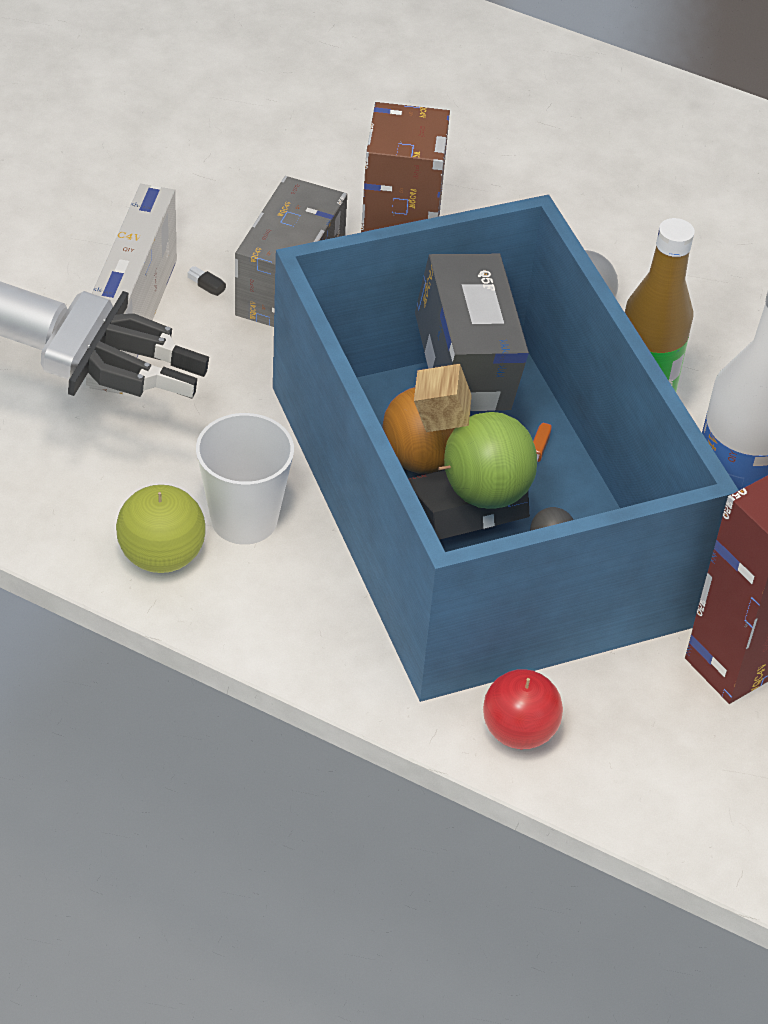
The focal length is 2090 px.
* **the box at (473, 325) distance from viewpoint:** 1.79 m.
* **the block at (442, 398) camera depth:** 1.72 m.
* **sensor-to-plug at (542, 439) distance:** 1.89 m.
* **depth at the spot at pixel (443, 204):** 2.13 m.
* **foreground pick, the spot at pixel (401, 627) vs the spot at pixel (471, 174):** The spot at pixel (401, 627).
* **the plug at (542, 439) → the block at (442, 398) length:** 0.20 m.
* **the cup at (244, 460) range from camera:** 1.82 m.
